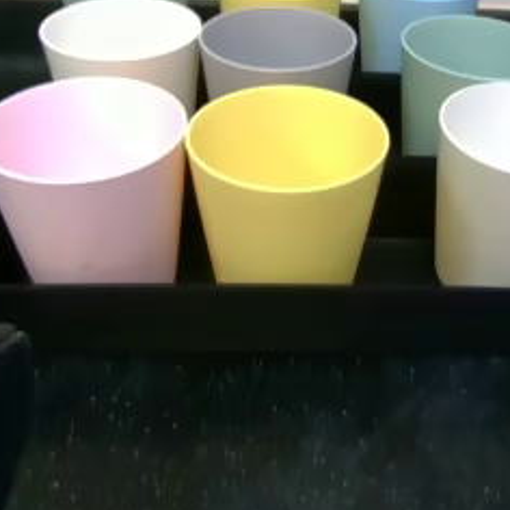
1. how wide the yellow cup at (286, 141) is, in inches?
2.5 in.
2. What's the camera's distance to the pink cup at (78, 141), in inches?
11.1 in.
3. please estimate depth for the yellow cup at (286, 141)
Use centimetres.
29.2 cm.
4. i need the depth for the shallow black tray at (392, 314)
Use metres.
0.269 m.
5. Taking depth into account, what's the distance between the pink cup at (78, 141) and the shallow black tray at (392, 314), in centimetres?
14.2 cm.
